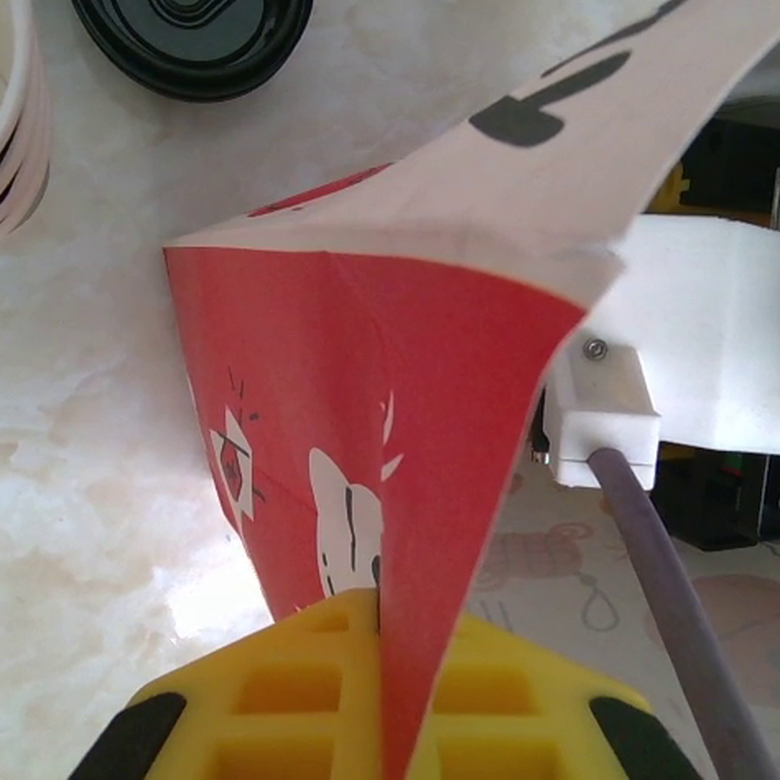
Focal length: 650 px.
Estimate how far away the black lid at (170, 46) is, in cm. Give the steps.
Actual size ≈ 7.2 cm
Opposite edges: (99, 46), (293, 46)
Size in the image = 293 - 99 = 194 px
Depth = focal length · actual size / size in the image = 650 · 7.2 / 194 = 24.1 cm
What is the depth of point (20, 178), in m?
0.145
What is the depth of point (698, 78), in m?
0.063
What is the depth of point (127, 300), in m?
0.273
